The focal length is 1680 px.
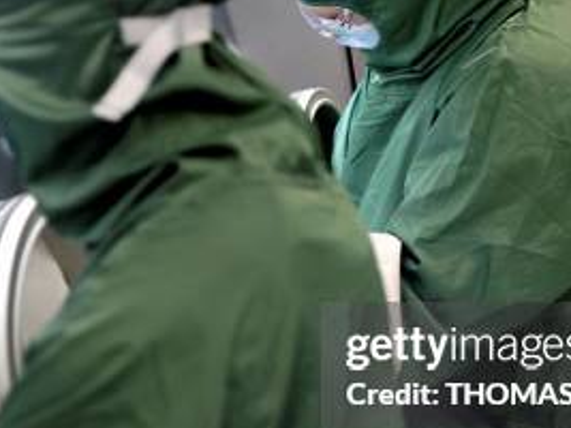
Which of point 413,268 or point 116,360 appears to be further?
point 413,268

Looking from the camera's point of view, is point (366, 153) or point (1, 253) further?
point (366, 153)

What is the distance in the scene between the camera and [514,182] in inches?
69.3

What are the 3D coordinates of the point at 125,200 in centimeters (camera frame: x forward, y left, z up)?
(120, 11, 1)

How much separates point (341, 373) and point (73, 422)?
1.09 feet

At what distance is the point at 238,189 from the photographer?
122cm

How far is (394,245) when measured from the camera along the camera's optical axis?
67.7 inches

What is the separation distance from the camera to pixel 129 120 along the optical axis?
1195mm

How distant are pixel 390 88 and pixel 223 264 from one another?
0.86 meters

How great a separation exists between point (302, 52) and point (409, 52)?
0.49m

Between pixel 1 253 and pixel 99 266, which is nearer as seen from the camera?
pixel 99 266

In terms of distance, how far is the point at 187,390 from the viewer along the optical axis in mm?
1141

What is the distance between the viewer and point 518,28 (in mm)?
1862

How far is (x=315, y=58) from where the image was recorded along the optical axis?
239 centimetres

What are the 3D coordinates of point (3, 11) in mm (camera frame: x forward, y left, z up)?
(1139, 193, 138)

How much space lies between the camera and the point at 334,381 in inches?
53.0

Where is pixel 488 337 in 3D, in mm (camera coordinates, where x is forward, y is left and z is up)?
(1793, -215, -130)

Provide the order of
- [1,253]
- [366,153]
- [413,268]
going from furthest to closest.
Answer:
1. [366,153]
2. [413,268]
3. [1,253]

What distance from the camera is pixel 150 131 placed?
1.20 meters

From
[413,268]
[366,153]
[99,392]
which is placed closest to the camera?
[99,392]

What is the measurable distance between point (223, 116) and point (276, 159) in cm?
5

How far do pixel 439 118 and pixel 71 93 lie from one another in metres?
0.77

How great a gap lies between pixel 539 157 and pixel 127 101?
2.37 feet
